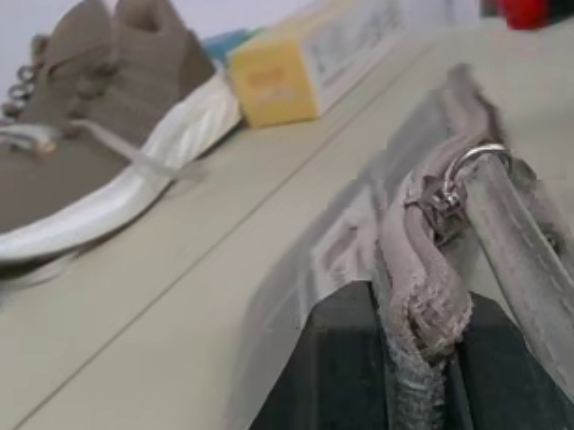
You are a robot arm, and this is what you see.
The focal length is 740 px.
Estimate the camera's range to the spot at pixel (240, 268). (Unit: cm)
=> The camera is 33.8 cm from the spot at pixel (240, 268).
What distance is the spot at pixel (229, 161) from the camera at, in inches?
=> I'd estimate 19.5 in.
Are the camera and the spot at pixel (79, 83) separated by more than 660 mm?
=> no
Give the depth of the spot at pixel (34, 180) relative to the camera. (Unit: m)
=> The depth is 0.416 m.
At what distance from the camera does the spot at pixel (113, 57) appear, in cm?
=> That's 45.3 cm.
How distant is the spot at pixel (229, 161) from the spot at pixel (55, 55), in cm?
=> I'd say 12.5 cm.
